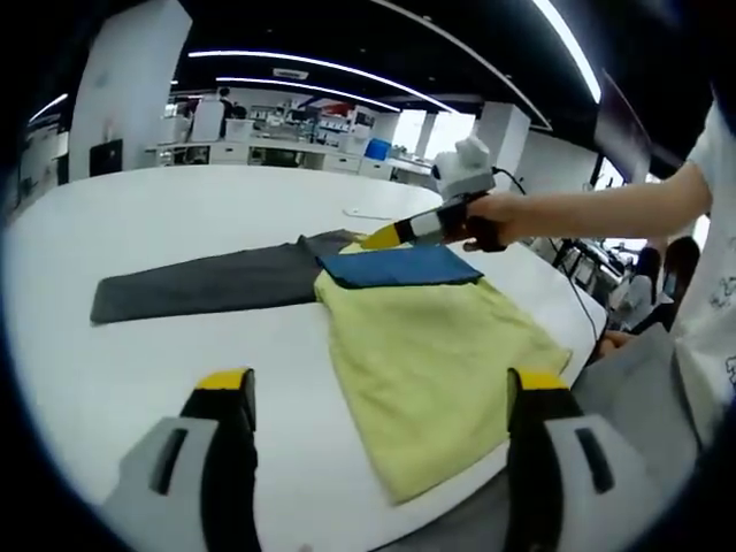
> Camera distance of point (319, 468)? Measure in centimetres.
Depth: 12.6 centimetres.
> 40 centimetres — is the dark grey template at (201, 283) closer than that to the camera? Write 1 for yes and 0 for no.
1
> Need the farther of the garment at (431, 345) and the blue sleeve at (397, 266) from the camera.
The blue sleeve sits farther back.
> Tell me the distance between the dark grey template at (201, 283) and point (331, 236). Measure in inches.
Around 9.8 inches.
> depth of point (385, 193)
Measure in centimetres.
92.3 centimetres or so.
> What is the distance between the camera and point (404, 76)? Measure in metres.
The camera is 4.163 metres from point (404, 76).
